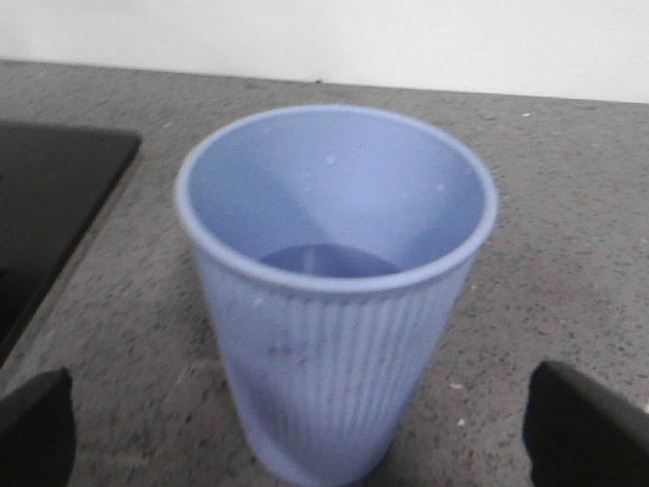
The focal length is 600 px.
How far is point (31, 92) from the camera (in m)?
0.423
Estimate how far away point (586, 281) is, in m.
0.292
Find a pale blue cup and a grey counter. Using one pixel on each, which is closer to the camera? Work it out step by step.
Pale blue cup: at (334, 291), depth: about 12.5 cm
Grey counter: at (595, 236), depth: about 32.1 cm
Comparison: 12.5 < 32.1
Answer: pale blue cup
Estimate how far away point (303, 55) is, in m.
0.435
